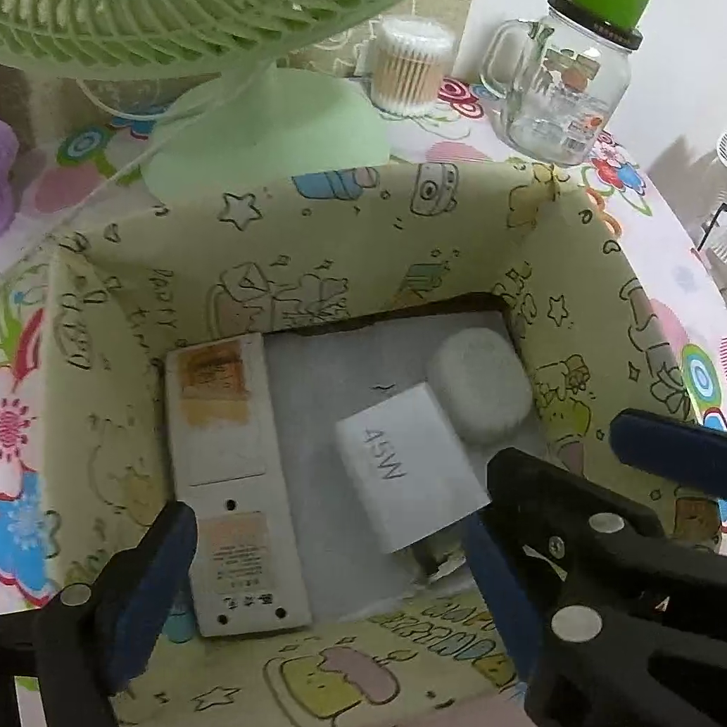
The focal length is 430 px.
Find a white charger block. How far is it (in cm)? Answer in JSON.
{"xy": [412, 473], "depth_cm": 16.1}
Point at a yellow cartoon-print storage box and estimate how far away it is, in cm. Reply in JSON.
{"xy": [321, 247], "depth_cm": 14.7}
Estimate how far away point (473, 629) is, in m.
0.109
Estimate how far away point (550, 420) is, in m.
0.182
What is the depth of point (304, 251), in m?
0.147
